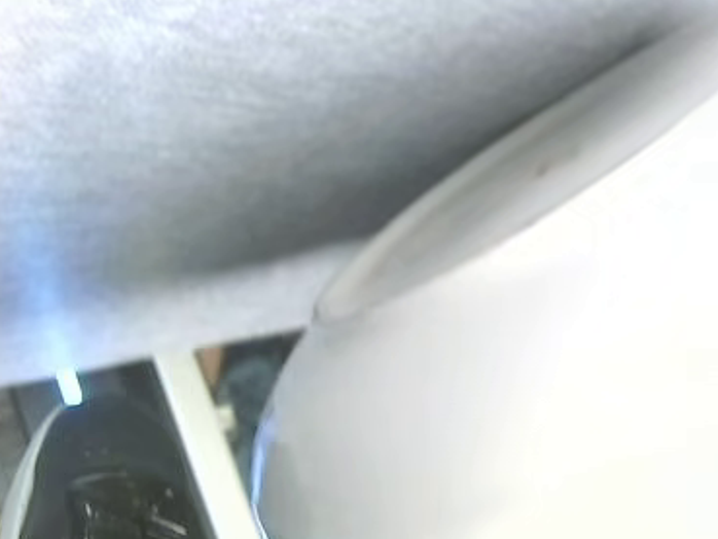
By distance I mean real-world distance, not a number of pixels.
The Euclidean distance from the point at (59, 205) to the point at (129, 14) measures 6 centimeters.
In terms of distance to the camera, between the point at (35, 14) and the point at (20, 143) the larger belongs to the point at (20, 143).
The front-to-back separation from the point at (129, 14) back to the point at (59, 205) is 5 centimeters.
The depth of the point at (47, 74) is 10 centimeters.
From where the picture was taken, the point at (183, 47) is about 11 centimeters away.
From the point at (127, 30) to the point at (35, 14) it is 1 centimeter.
In camera coordinates, the point at (127, 30) has a depth of 10 centimeters.
